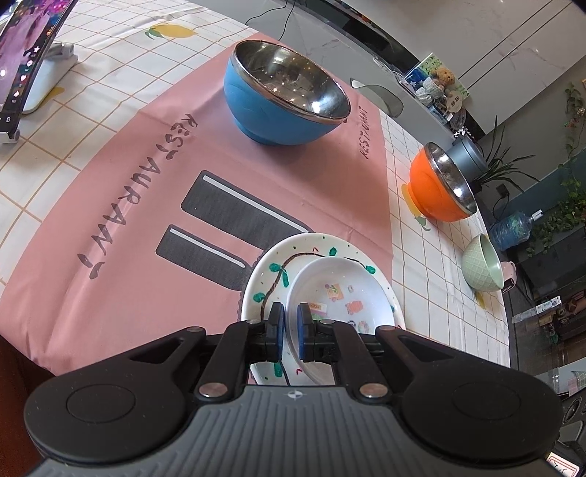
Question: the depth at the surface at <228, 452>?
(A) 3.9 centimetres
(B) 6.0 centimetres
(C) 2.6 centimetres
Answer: A

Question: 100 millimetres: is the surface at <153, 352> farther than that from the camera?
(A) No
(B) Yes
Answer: A

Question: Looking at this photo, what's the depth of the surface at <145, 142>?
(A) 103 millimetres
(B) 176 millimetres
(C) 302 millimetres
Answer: B

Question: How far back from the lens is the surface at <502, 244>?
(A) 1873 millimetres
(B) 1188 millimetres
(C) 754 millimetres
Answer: A

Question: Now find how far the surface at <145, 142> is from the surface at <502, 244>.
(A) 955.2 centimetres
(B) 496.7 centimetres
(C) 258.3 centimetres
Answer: C

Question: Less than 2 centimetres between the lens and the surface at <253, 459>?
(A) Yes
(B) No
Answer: B

